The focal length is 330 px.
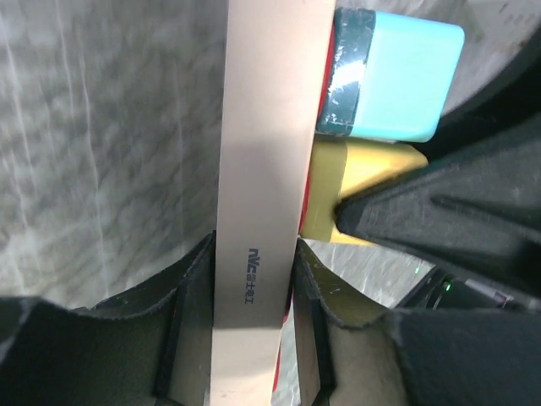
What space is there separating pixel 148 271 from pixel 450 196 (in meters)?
0.129

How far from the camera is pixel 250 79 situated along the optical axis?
95 mm

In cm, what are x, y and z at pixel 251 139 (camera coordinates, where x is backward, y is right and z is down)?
(-10.2, -0.5, -2.0)

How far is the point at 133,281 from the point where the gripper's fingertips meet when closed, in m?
0.058

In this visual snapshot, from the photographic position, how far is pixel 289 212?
11.1cm

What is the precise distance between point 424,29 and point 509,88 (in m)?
0.055

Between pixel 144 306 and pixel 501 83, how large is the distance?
0.160 m

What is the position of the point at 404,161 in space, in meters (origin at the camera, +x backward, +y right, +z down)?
(-0.122, 0.050, -0.016)

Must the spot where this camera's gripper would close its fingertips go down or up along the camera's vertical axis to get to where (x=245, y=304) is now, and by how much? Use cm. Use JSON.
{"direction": "down", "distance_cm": 2.0}

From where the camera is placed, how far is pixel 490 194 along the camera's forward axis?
0.111 m

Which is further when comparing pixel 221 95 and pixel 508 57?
pixel 508 57

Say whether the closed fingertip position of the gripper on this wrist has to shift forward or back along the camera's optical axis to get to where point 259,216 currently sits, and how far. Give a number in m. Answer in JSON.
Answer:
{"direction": "back", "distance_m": 0.038}

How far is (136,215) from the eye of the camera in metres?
0.139

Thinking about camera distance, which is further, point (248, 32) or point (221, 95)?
point (221, 95)

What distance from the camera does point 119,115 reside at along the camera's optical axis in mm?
121

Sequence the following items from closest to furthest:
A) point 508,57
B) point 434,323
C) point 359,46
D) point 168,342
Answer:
point 434,323, point 168,342, point 359,46, point 508,57

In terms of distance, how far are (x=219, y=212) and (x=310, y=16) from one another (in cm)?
6.5

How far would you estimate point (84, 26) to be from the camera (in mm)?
105

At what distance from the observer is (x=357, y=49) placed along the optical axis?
0.107m

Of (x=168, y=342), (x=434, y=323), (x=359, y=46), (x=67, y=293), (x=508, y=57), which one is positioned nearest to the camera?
(x=434, y=323)

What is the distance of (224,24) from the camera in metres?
0.133

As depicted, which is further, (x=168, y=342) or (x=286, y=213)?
(x=286, y=213)

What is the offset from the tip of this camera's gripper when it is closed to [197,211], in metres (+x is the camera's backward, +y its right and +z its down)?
(-0.008, -0.028, -0.014)

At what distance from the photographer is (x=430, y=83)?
112 mm

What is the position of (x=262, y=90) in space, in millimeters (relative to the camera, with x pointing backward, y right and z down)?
(-97, -2, -34)
